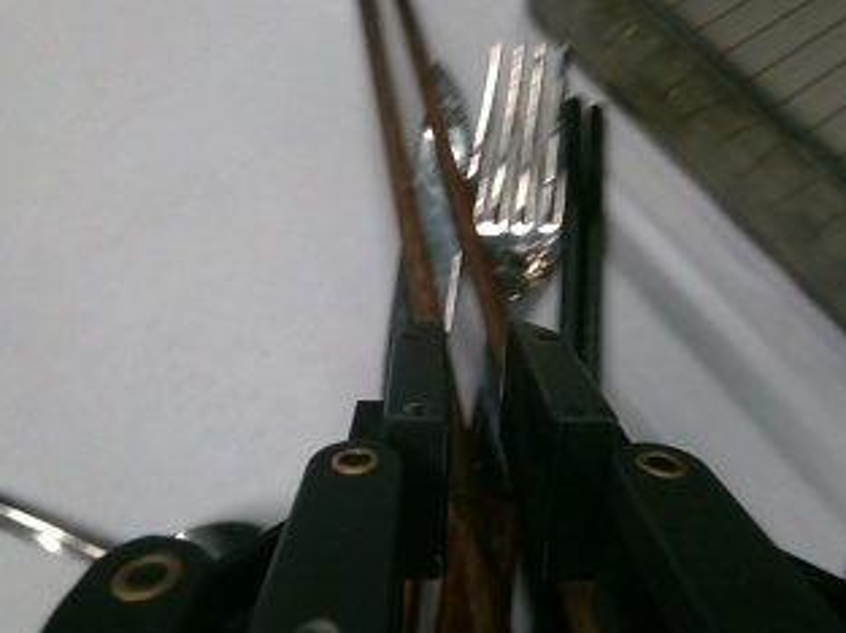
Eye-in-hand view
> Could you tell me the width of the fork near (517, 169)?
About 2.4 cm.
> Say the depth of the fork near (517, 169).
About 15.0 cm.
